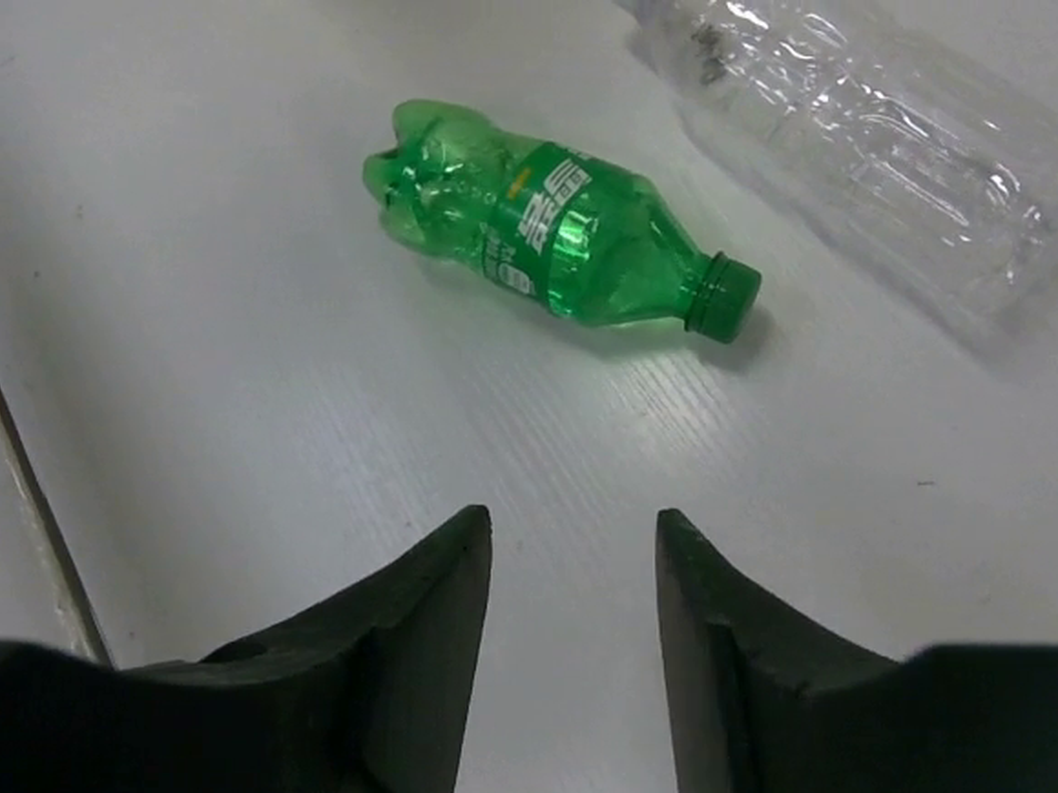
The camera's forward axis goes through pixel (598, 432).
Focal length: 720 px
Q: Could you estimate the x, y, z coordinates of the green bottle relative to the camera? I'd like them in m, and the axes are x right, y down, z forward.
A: (-0.011, -0.072, 0.254)
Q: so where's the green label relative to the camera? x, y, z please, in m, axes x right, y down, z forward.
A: (-0.024, -0.080, 0.256)
